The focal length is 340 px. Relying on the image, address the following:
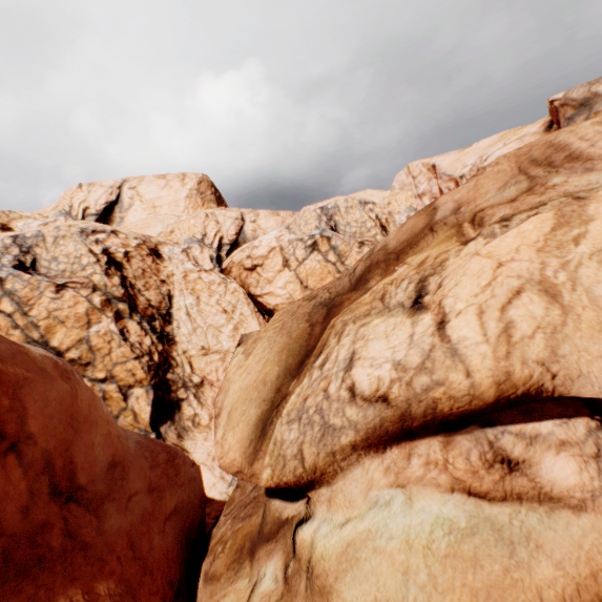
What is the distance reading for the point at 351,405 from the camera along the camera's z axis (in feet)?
17.0

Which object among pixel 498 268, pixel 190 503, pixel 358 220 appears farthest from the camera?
pixel 358 220

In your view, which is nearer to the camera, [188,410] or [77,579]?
[77,579]

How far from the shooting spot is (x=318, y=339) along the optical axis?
24.1 ft

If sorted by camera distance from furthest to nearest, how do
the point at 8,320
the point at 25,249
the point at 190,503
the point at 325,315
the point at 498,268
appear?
1. the point at 25,249
2. the point at 8,320
3. the point at 190,503
4. the point at 325,315
5. the point at 498,268

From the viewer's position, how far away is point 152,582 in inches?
254

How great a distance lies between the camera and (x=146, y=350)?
2591 cm

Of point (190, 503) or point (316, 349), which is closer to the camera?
point (316, 349)

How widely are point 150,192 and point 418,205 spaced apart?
4956cm

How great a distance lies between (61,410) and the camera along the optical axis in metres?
6.30

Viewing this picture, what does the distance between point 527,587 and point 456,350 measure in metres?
2.81

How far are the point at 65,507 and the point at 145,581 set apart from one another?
7.02 feet

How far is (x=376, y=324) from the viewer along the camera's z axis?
676cm

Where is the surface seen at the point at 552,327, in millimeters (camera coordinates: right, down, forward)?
(2785, 293, 3720)

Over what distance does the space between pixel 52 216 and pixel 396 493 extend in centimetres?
7911

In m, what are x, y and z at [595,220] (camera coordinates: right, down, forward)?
(3.71, -1.02, 4.25)

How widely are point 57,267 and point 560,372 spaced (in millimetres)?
30307

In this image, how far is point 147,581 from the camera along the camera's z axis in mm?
6294

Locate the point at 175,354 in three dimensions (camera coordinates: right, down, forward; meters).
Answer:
(-10.63, 4.57, 28.53)

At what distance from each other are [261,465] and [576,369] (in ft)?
15.4

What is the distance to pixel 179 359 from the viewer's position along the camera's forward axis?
2826 cm

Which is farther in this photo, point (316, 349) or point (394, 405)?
point (316, 349)

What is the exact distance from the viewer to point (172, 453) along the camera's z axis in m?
10.2
